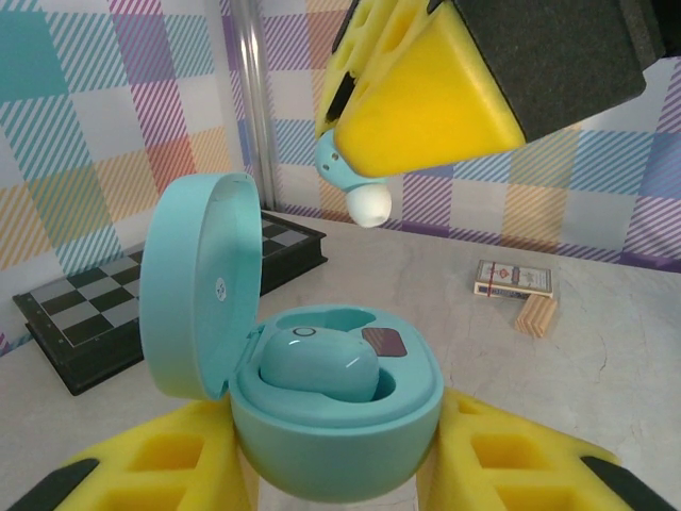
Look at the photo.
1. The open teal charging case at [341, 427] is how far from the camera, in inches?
About 2.4 in
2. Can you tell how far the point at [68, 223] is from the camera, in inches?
About 21.3 in
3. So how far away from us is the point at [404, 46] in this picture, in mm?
About 81 mm
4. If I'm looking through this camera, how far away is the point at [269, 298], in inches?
About 21.2 in
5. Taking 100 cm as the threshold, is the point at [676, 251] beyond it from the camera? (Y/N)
N
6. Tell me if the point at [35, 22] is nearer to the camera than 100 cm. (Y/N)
Y
